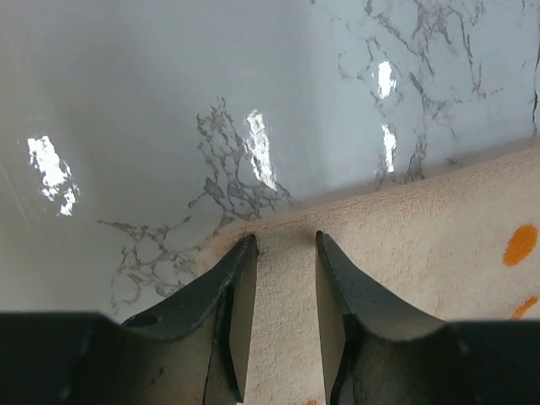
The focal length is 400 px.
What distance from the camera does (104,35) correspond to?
11.5 cm

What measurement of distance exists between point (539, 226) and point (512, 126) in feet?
0.213

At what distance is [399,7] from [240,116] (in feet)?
0.238

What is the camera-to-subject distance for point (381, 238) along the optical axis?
17.3 cm

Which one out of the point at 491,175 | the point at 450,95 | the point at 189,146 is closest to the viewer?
the point at 189,146

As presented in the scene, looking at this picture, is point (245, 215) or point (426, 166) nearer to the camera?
point (245, 215)

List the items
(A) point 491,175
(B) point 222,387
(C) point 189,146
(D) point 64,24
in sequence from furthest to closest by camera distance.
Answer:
(A) point 491,175, (C) point 189,146, (D) point 64,24, (B) point 222,387

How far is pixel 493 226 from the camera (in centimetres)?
19.7

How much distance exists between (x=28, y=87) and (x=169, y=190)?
0.163 feet

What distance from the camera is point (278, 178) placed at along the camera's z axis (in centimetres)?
14.9

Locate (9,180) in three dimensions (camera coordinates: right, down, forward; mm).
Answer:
(-76, -7, 119)

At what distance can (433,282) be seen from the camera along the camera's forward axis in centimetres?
19.3

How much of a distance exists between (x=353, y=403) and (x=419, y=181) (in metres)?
0.130

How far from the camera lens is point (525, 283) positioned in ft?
0.722

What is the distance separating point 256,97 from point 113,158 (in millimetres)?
51

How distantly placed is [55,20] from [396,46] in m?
0.114

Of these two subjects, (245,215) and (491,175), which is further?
(491,175)

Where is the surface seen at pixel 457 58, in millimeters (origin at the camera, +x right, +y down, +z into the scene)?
(78, -60, 160)

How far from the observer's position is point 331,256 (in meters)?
0.118

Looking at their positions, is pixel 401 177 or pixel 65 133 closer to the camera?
pixel 65 133

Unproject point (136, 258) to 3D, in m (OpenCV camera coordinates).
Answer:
(-0.046, 0.019, 0.140)

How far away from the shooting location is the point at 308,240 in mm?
163

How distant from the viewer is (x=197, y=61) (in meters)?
0.126
